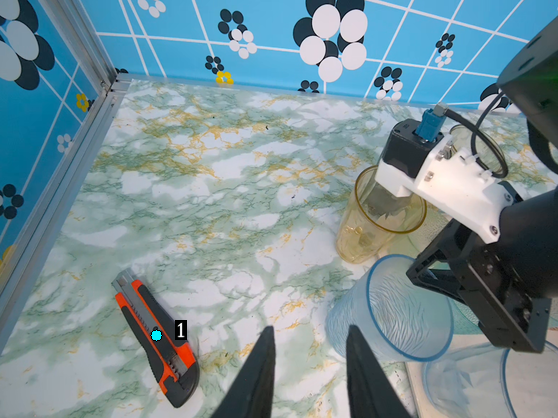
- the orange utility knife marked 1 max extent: 165 mm
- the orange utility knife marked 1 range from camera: 274 mm
